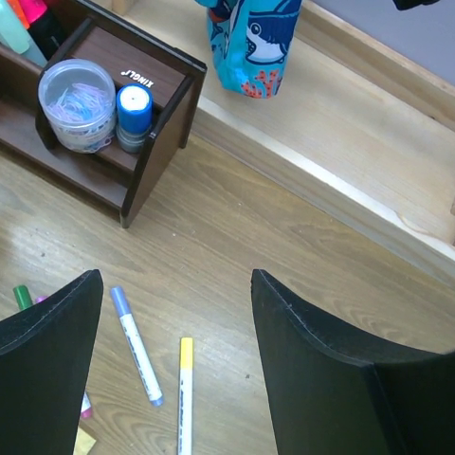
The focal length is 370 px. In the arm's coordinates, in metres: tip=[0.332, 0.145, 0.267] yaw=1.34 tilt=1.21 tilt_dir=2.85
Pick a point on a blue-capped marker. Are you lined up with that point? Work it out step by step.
Blue-capped marker: pixel (137, 350)
Where the gripper would land if lowered straight down: (144, 327)
Offset right in the image ~ -0.007 m
Offset up in the image ~ -0.022 m
Image right, in the arm's axes = (cos(yaw), sin(yaw)) = (cos(1.34), sin(1.34)) = (0.229, 0.973)
Image up, in the arm's axes = (-sin(yaw), cos(yaw)) = (-0.973, 0.229)
Move = offset right * image right + offset up * image up = -0.007 * (0.229, 0.973) + (-0.022) * (-0.973, 0.229) = (0.020, -0.012) m
Target = tip + move = (0.332, 0.145) + (0.020, -0.012) = (0.352, 0.133) m
Distance to move = sqrt(0.020**2 + (-0.012)**2) = 0.023 m
Lined up (within 0.02 m)? 0.023 >= 0.02, so no
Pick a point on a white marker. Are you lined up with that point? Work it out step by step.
White marker: pixel (186, 353)
Where the gripper would land if lowered straight down: (144, 327)
Offset right in the image ~ 0.042 m
Offset up in the image ~ -0.025 m
Image right, in the arm's axes = (cos(yaw), sin(yaw)) = (cos(1.34), sin(1.34)) = (0.229, 0.973)
Image up, in the arm's axes = (-sin(yaw), cos(yaw)) = (-0.973, 0.229)
Move = offset right * image right + offset up * image up = 0.042 * (0.229, 0.973) + (-0.025) * (-0.973, 0.229) = (0.034, 0.035) m
Target = tip + move = (0.332, 0.145) + (0.034, 0.035) = (0.366, 0.180) m
Distance to move = sqrt(0.034**2 + 0.035**2) = 0.049 m
Lined up (within 0.02 m)? 0.049 >= 0.02, so no
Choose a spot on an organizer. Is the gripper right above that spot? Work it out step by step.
Organizer: pixel (5, 116)
Where the gripper would land if lowered straight down: (144, 327)
Offset right in the image ~ -0.152 m
Offset up in the image ~ 0.204 m
Image right, in the arm's axes = (cos(yaw), sin(yaw)) = (cos(1.34), sin(1.34)) = (0.229, 0.973)
Image up, in the arm's axes = (-sin(yaw), cos(yaw)) = (-0.973, 0.229)
Move = offset right * image right + offset up * image up = -0.152 * (0.229, 0.973) + 0.204 * (-0.973, 0.229) = (-0.233, -0.101) m
Target = tip + move = (0.332, 0.145) + (-0.233, -0.101) = (0.099, 0.044) m
Distance to move = sqrt((-0.233)**2 + (-0.101)**2) = 0.254 m
Lined up (within 0.02 m)? 0.254 >= 0.02, so no
